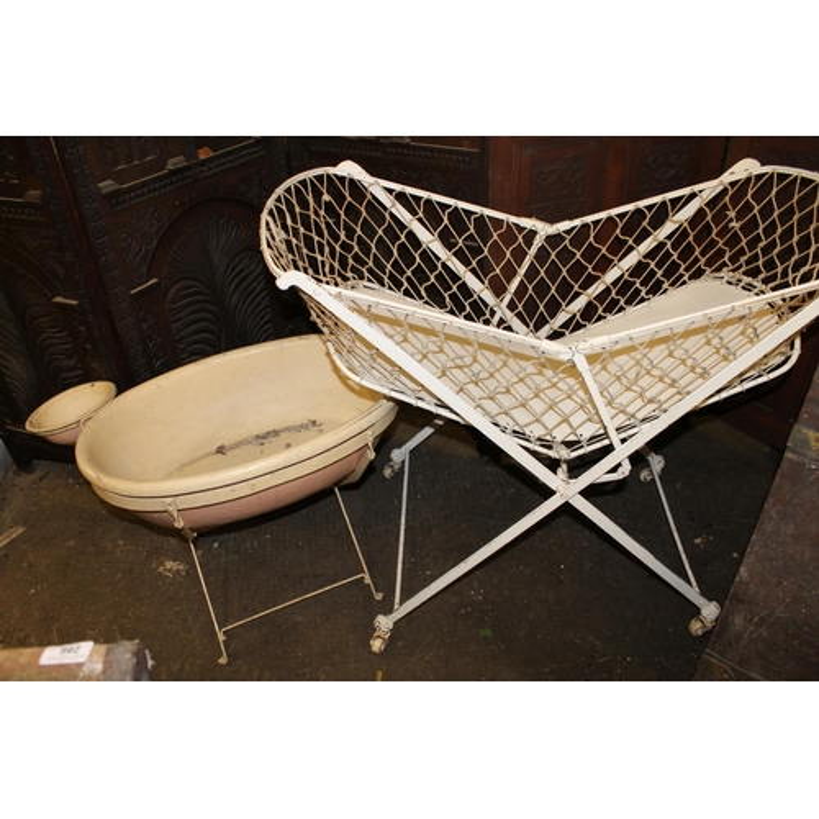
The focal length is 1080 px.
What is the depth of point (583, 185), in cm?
236.1
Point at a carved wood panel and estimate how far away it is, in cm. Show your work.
Location: (180, 243)
Endpoints: (144, 138), (217, 351)
Size in pixels = √((217 - 144)² + (351 - 138)²) = 225 px
Real size ≈ 51.0 cm
Distance = focal length · real size / size in pixels = 1080 · 51.0 / 225 = 244.8 cm
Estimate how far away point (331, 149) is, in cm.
254.7
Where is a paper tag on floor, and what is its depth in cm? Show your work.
Location: (66, 654)
Endpoints: (40, 659), (92, 647)
Size in pixels = √((92 - 40)² + (659 - 647)²) = 53 px
Real size ≈ 7.6 cm
Distance = focal length · real size / size in pixels = 1080 · 7.6 / 53 = 154.9 cm
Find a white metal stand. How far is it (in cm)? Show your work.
Location: (282, 605)
Endpoints: (200, 583), (367, 569)
Size in pixels = √((367 - 200)² + (583 - 569)²) = 168 px
Real size ≈ 35.4 cm
Distance = focal length · real size / size in pixels = 1080 · 35.4 / 168 = 227.6 cm
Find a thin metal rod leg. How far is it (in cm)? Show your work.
Location: (402, 534)
Endpoints: (393, 610), (408, 452)
Size in pixels = √((408 - 393)² + (610 - 452)²) = 159 px
Real size ≈ 34.6 cm
Distance = focal length · real size / size in pixels = 1080 · 34.6 / 159 = 235.0 cm
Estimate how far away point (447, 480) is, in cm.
264.6
